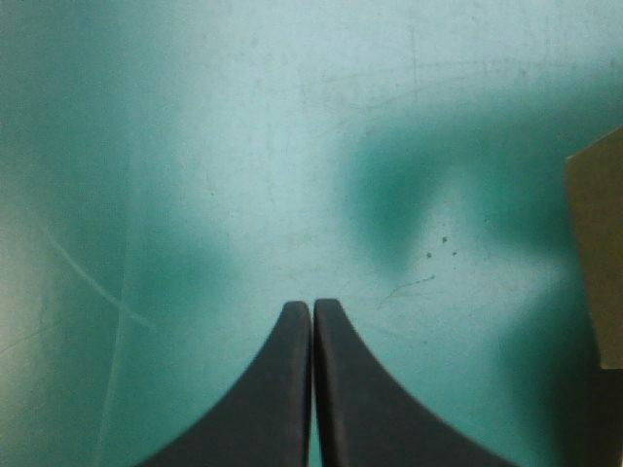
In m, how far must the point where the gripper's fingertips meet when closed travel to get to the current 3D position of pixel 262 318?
0.140

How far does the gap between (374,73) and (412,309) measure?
138mm

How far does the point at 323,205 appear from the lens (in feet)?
0.870

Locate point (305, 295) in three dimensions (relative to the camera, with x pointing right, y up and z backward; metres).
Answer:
(-0.001, -0.047, -0.262)

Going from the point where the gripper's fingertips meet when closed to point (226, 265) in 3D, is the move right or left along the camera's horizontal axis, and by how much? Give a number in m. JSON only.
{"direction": "left", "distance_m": 0.044}

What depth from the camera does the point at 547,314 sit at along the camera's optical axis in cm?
31.0

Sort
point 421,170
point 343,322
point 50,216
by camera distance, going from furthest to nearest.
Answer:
point 421,170
point 50,216
point 343,322

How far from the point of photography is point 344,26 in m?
0.268

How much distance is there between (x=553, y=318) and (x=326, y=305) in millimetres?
256

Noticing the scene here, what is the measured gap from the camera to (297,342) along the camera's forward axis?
0.094 metres

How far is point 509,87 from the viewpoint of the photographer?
30.1 cm

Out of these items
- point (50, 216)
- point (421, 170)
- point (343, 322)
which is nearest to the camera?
point (343, 322)

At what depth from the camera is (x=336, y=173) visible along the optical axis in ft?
0.877

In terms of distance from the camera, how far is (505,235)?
30.1 centimetres

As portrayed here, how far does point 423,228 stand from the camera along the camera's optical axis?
0.931 feet

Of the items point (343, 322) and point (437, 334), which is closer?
point (343, 322)

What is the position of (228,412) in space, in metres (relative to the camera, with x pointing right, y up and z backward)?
(-0.012, -0.030, -0.072)

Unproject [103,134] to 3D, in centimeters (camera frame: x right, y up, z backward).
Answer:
(-9.7, 3.6, -23.2)

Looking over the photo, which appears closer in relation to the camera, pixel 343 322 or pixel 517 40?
pixel 343 322

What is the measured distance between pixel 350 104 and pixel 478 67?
8.8cm

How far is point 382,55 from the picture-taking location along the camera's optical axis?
0.903ft

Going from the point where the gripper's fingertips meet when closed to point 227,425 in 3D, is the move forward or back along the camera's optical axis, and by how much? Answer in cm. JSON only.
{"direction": "back", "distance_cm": 5.2}

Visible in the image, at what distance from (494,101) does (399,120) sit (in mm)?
66

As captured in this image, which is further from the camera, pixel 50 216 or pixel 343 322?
pixel 50 216

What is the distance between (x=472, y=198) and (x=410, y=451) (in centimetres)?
25.2

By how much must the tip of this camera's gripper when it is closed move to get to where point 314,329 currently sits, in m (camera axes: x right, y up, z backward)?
(0.000, 0.006, 0.019)

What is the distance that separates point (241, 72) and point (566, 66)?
0.693ft
